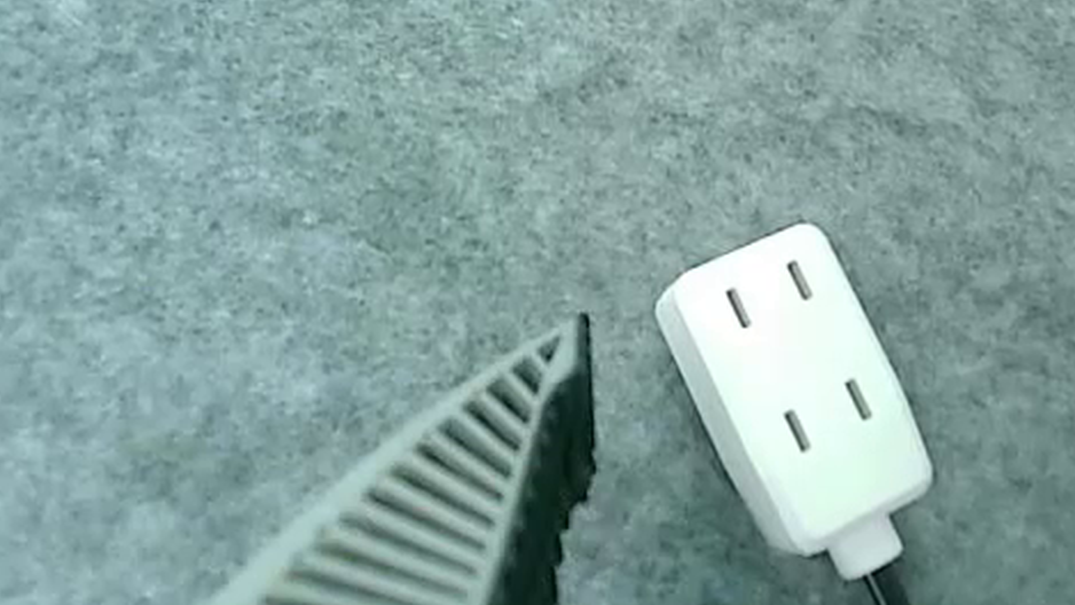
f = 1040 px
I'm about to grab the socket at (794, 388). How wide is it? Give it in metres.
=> 0.026
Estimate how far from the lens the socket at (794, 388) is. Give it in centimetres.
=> 14.0
